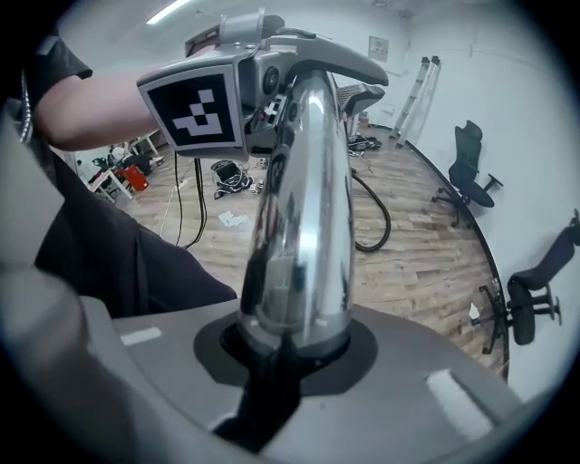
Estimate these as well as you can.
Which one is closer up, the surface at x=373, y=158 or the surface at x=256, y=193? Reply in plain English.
The surface at x=256, y=193 sits closer.
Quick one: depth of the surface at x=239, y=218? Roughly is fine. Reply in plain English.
The camera is 4 feet from the surface at x=239, y=218.
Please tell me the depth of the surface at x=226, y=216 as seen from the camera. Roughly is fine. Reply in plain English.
It's 4 feet away.
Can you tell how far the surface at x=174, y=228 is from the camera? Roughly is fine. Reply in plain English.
It's 4 feet away.
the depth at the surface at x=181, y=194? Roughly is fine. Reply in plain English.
I'd say 5 feet.
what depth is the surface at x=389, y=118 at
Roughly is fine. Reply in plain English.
I'd estimate 8 feet.
